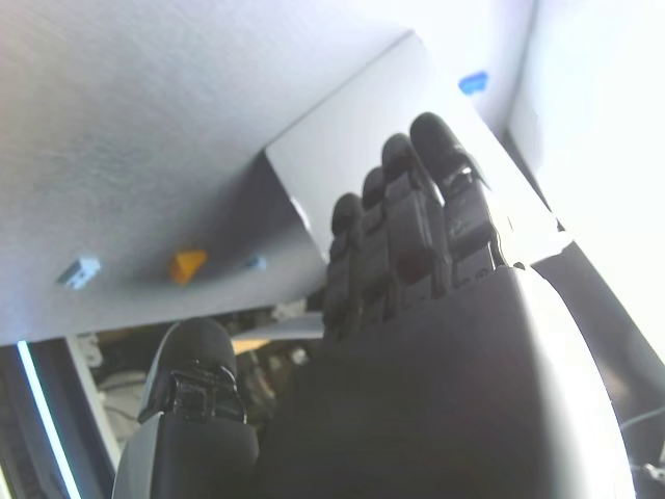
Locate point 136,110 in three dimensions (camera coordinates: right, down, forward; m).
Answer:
(-0.120, -0.085, 0.186)

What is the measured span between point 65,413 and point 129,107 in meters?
0.599

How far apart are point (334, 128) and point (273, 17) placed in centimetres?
8.4

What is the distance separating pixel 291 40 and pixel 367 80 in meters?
0.067

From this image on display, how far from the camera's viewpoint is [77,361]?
604 millimetres

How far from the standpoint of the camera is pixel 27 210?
0.206 metres

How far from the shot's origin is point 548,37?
11.87 inches

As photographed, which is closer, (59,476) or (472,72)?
(472,72)

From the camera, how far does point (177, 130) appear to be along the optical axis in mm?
213

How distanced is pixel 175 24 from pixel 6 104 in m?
0.083

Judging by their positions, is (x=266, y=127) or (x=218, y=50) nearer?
(x=218, y=50)

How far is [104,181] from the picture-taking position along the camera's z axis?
0.720 feet

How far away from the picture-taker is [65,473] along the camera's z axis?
49.2 cm

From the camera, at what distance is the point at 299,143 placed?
260 mm

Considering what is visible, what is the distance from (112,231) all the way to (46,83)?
5.56 inches

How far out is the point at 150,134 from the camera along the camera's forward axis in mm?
205

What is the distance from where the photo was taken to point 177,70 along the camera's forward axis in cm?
17.8

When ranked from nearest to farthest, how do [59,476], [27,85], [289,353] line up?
1. [27,85]
2. [59,476]
3. [289,353]

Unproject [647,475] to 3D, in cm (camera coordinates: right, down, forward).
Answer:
(38.7, 27.8, 43.9)

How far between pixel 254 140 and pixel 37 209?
0.144m

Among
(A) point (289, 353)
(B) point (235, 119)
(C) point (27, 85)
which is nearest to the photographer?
(C) point (27, 85)

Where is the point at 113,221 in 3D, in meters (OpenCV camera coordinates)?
(-0.184, -0.033, 0.260)

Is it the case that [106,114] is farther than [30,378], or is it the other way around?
[30,378]
